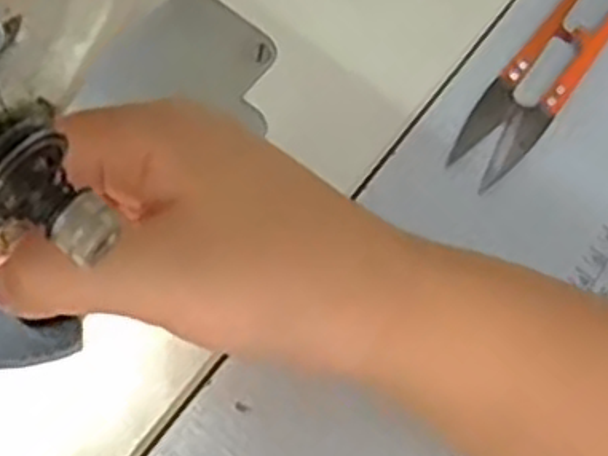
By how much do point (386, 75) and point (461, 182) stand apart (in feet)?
0.162

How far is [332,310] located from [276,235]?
24 mm

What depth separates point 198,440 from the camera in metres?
0.294

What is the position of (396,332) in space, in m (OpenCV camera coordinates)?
(0.024, 0.027, 0.243)

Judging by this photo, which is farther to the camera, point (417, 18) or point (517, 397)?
point (417, 18)

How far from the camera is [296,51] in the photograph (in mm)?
345

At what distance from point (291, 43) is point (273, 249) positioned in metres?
0.130

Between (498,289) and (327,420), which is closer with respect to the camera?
(498,289)

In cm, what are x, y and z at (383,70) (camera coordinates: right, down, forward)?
(3.0, -5.8, 34.9)

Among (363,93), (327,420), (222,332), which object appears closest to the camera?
(222,332)

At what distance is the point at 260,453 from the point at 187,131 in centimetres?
10.5

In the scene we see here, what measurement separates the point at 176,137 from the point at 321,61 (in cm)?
10.8

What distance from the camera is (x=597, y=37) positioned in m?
0.356

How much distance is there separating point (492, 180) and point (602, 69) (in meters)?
0.066

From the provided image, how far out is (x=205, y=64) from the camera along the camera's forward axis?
0.340m

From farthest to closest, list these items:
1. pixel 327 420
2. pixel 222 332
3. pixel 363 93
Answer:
pixel 363 93
pixel 327 420
pixel 222 332

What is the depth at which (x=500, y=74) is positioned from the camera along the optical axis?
0.346m

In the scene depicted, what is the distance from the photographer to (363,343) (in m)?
0.243

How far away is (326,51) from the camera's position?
34.5cm

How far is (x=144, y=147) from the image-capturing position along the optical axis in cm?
24.7

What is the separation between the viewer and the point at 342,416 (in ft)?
0.983

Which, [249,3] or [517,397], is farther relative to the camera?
[249,3]

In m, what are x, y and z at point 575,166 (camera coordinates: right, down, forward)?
(0.099, -0.022, 0.340)
